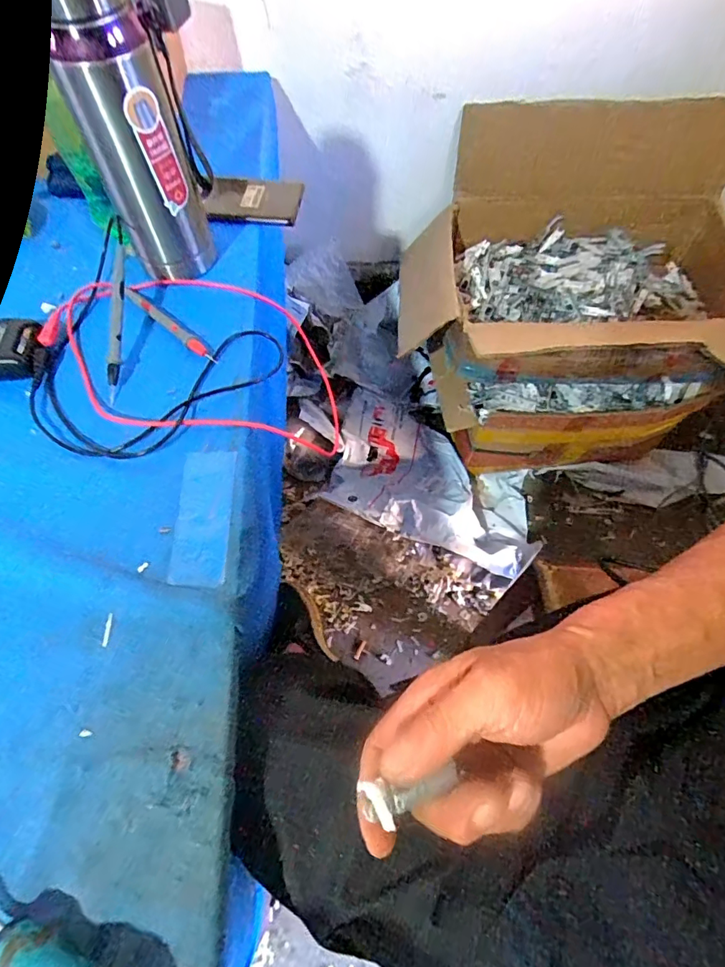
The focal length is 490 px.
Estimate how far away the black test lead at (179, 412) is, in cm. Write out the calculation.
Edges: (31, 353), (283, 353)
Physical size ≈ 22.5 cm
Size in pixels = 283 - 31 = 252 px
Distance = focal length × physical size / size in pixels = 490 × 22.5 / 252 = 43.8 cm
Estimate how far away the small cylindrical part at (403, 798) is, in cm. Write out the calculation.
Edges: (357, 800), (458, 779)
Physical size ≈ 4.9 cm
Size in pixels = √((458 - 357)² + (800 - 779)²) = 103 px
Distance = focal length × physical size / size in pixels = 490 × 4.9 / 103 = 23.3 cm
